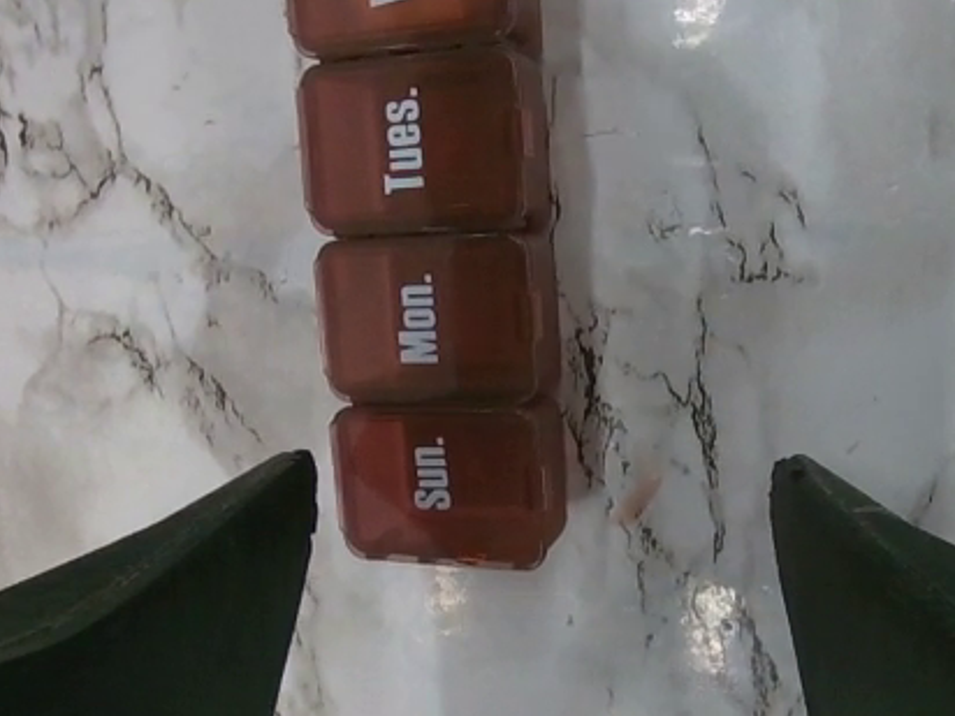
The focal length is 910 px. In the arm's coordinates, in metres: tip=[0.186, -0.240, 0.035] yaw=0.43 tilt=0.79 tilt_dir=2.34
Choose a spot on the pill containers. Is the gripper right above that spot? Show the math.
Pill containers: pixel (425, 260)
Where the gripper would land: (542, 479)
Offset right in the picture ≈ -0.018 m
Offset up in the picture ≈ 0.036 m
Picture right, in the arm's axes = (cos(yaw), sin(yaw)) = (cos(0.43), sin(0.43)) = (0.909, 0.417)
Picture up, in the arm's axes = (-sin(yaw), cos(yaw)) = (-0.417, 0.909)
Move = offset right * picture right + offset up * picture up = -0.018 * (0.909, 0.417) + 0.036 * (-0.417, 0.909) = (-0.031, 0.025) m
Goal = tip + move = (0.186, -0.240) + (-0.031, 0.025) = (0.155, -0.215) m
Length of the move = sqrt((-0.031)^2 + 0.025^2) = 0.040 m
Lined up (within 0.02 m)? 0.040 >= 0.02, so no
